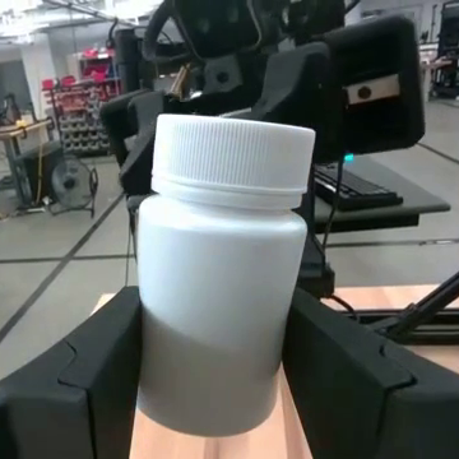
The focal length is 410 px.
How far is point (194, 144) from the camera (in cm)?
8.0
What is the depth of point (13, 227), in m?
4.163
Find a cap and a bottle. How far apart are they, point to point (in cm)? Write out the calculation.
Cap: at (230, 161), depth ≈ 7.8 cm
Bottle: at (222, 230), depth ≈ 7.9 cm
Gap across the image ≈ 1.3 cm
Depth gap = 7.9 - 7.8 = 0.1 cm
Distance = √(gap across the image² + depth gap²) = √(1.3² + 0.1²) = 1.3 cm
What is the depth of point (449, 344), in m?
0.624
